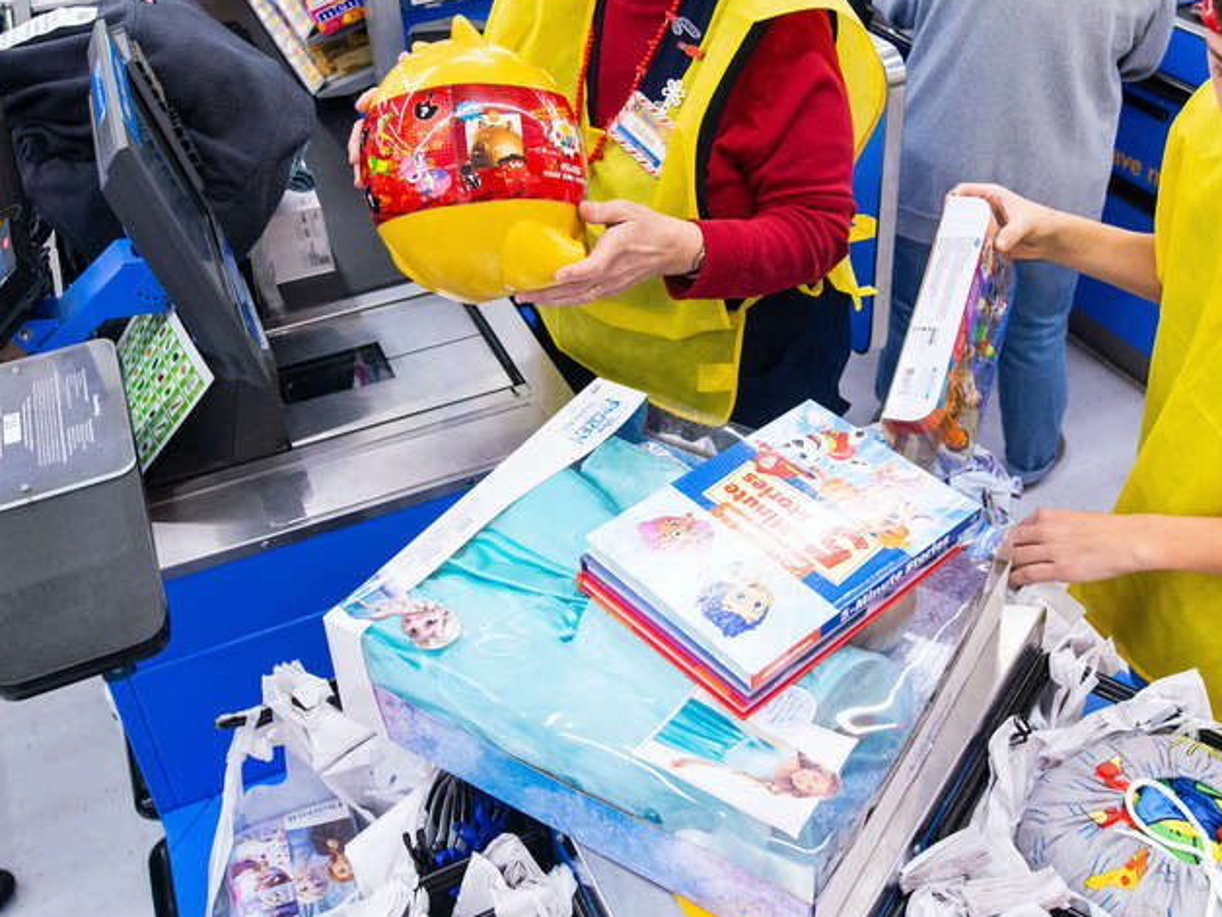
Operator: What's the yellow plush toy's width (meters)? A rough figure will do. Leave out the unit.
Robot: 0.2
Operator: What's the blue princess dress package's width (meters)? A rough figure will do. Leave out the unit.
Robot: 0.4
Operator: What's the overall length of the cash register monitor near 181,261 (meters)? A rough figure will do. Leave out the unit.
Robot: 0.4
